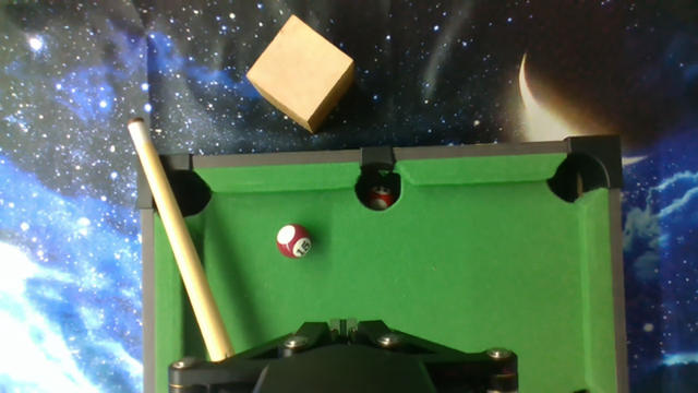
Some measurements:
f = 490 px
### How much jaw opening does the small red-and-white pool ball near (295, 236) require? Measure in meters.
0.023 m

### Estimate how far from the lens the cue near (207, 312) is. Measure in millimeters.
329 mm

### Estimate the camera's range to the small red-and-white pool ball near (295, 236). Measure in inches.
13.4 in

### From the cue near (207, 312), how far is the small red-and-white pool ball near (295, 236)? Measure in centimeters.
7.6 cm

